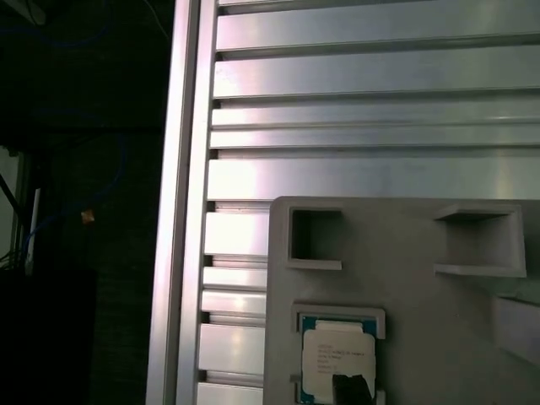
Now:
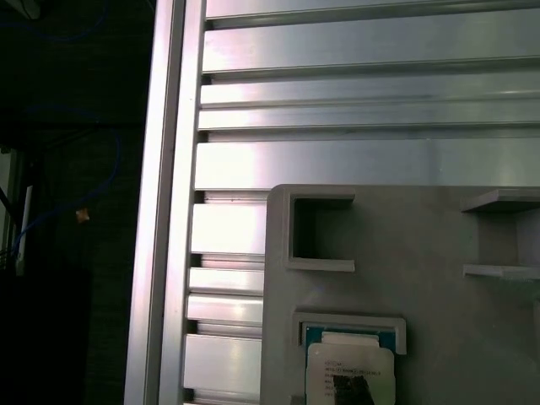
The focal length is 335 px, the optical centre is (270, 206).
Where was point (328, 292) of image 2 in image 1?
[321, 287]
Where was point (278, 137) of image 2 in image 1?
[279, 155]
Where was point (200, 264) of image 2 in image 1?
[212, 264]
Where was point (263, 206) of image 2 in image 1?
[266, 214]
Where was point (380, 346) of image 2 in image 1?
[364, 332]
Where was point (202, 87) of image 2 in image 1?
[213, 111]
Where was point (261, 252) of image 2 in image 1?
[265, 254]
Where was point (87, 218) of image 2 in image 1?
[92, 219]
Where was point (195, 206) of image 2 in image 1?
[207, 214]
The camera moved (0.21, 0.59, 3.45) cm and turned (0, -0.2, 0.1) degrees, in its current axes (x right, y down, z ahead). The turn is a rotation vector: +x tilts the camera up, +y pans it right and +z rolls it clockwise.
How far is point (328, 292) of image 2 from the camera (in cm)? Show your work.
Match in image 1: (321, 287)
Lens distortion: small
With the camera's turn undone = (321, 287) rotated by (0, 0.2, -0.1) degrees = (322, 287)
Disparity in x = 322 − 328 = -6 px, too small to triangulate
Depth ≈ 18.7 cm
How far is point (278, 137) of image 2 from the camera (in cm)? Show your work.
Match in image 1: (279, 155)
Lens distortion: small
With the camera's turn undone = (279, 155) rotated by (0, 0.2, -0.1) degrees = (280, 155)
Disparity in y = 155 − 137 = 18 px
Pixels from centre = 155 − 206 = -51 px
Depth = (focal length × move down − pixels from centre × move ahead) ÷ disparity = (335 × 0.59 − (-51) × 3.45) ÷ 18 = (197.65 − (-175.95)) ÷ 18 = 373.6 ÷ 18 = 20.8 cm
